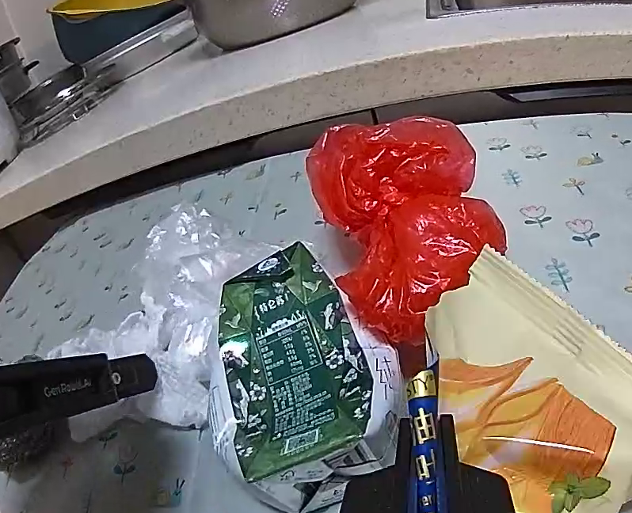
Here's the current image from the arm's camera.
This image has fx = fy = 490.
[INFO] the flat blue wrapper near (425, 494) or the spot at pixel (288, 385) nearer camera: flat blue wrapper near (425, 494)
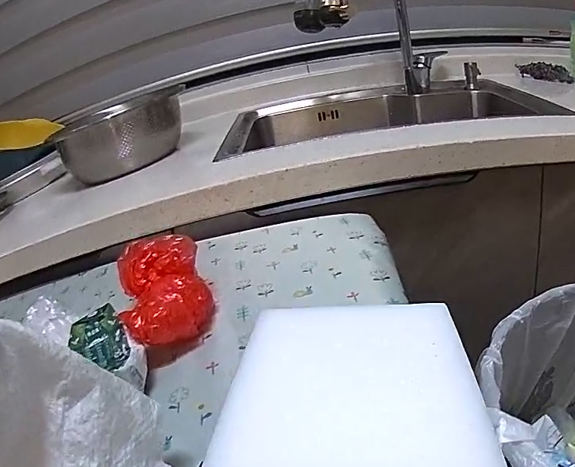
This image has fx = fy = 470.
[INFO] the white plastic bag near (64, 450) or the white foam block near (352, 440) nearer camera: white foam block
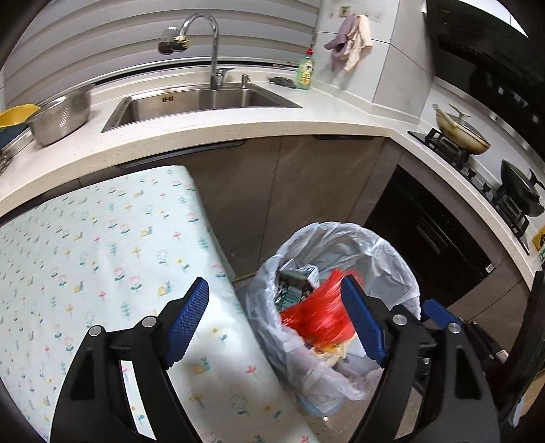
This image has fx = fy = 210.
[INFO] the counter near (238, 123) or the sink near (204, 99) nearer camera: counter
